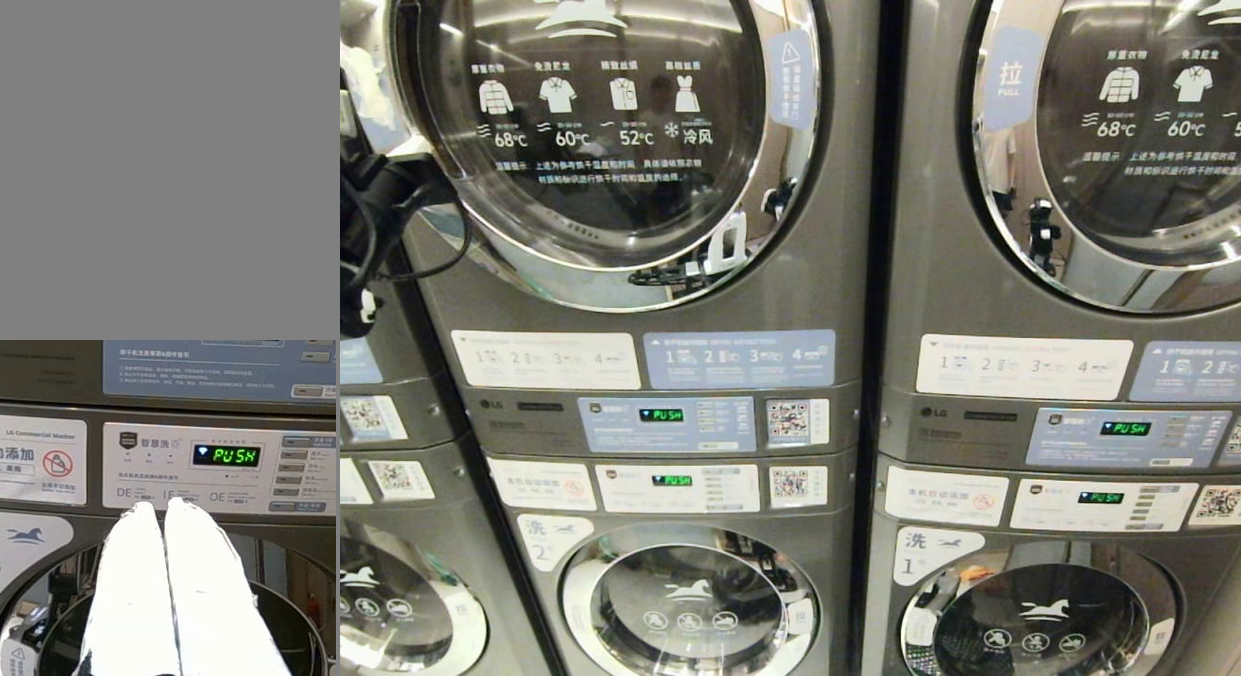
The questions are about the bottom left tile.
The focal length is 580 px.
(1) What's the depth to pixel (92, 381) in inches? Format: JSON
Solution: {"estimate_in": 23.1}
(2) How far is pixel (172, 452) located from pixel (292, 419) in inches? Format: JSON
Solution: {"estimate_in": 5.0}
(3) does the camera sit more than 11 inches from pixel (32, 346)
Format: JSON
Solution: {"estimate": true}
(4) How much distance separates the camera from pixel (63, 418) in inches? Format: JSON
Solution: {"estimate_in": 23.9}
